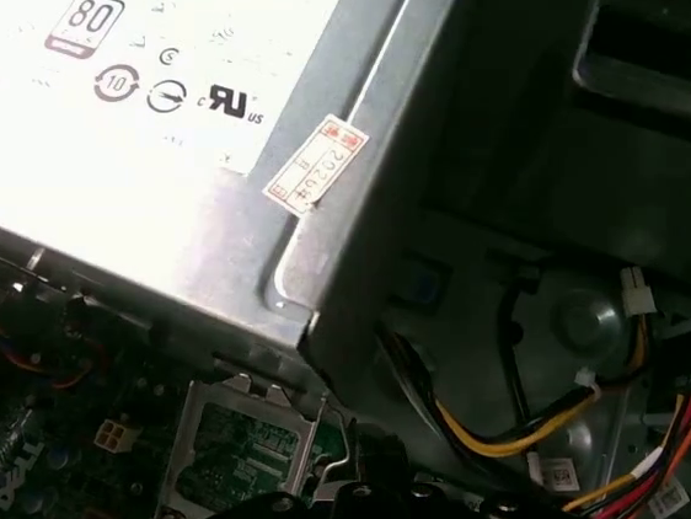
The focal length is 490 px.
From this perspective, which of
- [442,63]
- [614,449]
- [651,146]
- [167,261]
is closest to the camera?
[167,261]

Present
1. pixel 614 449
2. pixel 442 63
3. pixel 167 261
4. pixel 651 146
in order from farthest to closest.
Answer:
pixel 614 449, pixel 651 146, pixel 442 63, pixel 167 261

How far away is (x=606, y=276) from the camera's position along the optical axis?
0.208 meters

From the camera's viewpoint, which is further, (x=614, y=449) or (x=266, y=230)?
(x=614, y=449)

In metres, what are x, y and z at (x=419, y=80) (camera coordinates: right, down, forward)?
(0.011, -0.026, 0.070)

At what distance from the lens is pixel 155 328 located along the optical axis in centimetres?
20.9

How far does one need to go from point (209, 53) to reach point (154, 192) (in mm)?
23

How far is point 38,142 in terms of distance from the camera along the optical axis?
0.069 m

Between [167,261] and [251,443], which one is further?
[251,443]

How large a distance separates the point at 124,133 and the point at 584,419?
19.8 centimetres

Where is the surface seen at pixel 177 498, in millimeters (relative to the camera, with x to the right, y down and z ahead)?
(-62, 89, 178)

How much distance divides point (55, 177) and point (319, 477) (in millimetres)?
146

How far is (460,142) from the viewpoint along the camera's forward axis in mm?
174

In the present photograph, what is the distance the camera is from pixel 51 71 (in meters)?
0.073

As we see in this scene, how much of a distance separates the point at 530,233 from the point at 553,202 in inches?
1.23

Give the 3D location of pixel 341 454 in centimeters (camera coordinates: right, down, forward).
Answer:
(-0.2, 7.5, 18.4)

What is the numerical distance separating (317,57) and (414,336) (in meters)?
0.154

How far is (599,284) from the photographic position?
210mm

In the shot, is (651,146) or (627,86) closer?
(627,86)

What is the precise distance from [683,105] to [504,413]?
15.4 centimetres

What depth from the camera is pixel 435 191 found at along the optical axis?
8.46 inches

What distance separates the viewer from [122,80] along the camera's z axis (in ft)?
0.235

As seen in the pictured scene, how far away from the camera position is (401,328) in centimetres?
20.8
